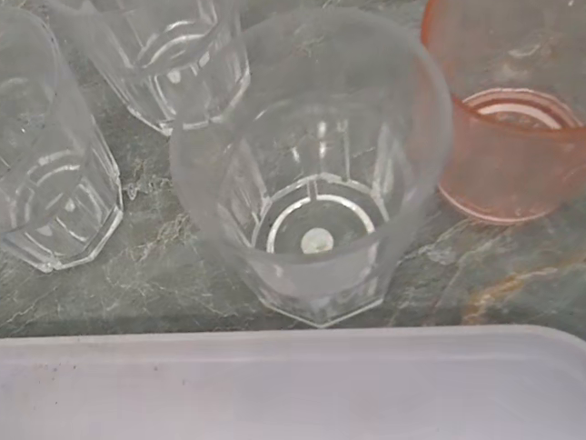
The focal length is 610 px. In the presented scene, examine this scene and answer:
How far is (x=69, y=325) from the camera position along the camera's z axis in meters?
0.275

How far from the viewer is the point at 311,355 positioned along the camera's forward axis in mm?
253

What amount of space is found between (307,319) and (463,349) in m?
0.059

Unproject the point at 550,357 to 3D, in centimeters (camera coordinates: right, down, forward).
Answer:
(8.9, 4.8, 24.3)

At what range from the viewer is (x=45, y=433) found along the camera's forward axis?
0.824 ft

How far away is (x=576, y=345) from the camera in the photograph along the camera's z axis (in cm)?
23.5

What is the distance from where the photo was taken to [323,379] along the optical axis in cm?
24.9

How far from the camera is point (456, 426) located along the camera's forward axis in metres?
0.237

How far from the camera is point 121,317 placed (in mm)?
274

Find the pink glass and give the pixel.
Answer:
[558,73]

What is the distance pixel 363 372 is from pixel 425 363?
2.3 centimetres

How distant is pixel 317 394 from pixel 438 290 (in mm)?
62

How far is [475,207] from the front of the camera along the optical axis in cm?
26.4

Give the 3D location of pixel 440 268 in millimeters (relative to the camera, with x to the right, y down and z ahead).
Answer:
(56, 20, 267)
